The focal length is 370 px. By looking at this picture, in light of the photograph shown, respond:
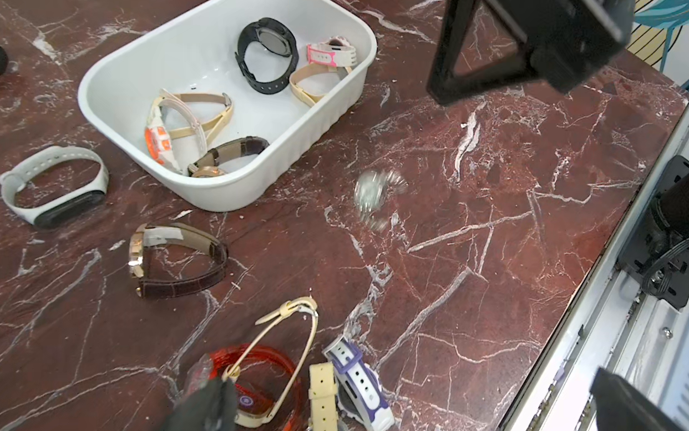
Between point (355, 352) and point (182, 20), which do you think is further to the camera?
point (182, 20)

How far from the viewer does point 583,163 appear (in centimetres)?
40.4

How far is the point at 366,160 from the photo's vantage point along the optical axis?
38.9cm

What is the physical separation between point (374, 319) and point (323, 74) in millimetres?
265

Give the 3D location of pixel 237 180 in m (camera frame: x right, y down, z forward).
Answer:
(-0.078, -0.026, 0.300)

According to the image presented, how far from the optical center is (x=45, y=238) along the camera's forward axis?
1.121 ft

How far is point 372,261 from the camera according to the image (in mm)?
340

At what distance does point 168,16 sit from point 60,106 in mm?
154

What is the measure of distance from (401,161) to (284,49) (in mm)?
183

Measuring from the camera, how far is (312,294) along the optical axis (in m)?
0.327

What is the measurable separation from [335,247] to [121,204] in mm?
184

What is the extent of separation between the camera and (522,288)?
33.2 cm

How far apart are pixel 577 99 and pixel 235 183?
0.445 m

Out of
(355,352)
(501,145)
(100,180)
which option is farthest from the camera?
(501,145)

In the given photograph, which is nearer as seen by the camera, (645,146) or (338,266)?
(338,266)

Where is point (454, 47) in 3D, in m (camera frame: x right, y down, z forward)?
(0.055, -0.079, 0.175)

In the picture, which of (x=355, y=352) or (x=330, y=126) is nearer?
(x=355, y=352)

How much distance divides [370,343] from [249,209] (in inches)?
6.12

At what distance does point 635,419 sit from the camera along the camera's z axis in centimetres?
7.1

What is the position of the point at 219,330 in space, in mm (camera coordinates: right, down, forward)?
(-90, 79, 313)

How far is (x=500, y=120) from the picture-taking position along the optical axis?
42.7cm

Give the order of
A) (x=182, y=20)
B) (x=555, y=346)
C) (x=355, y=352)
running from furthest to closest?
(x=182, y=20) → (x=555, y=346) → (x=355, y=352)

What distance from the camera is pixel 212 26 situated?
1.314 feet
